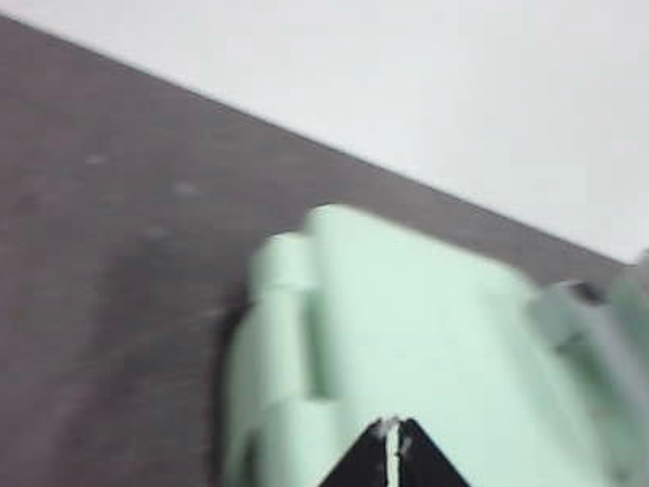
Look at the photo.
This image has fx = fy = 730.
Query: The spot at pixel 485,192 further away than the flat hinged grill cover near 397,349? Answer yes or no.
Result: Yes.
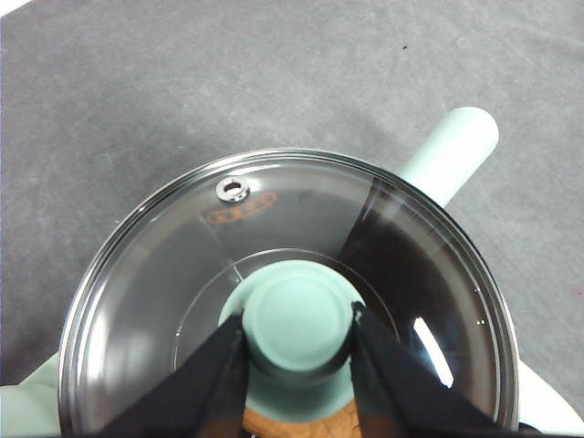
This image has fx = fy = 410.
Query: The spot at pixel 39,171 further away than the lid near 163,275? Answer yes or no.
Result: Yes.
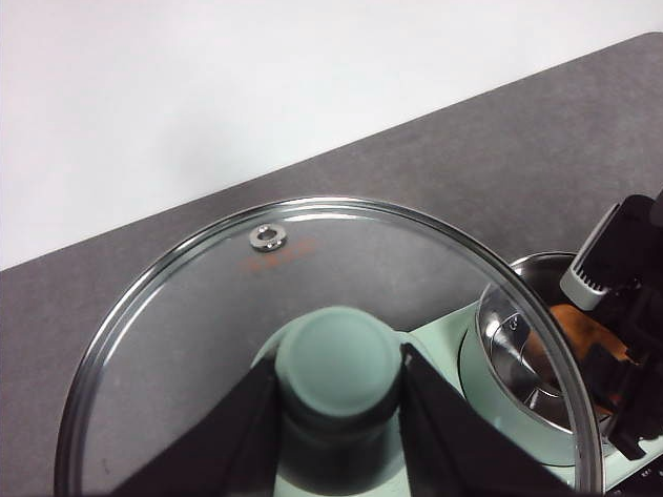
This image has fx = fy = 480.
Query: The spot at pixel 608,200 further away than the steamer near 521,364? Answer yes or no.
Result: Yes.
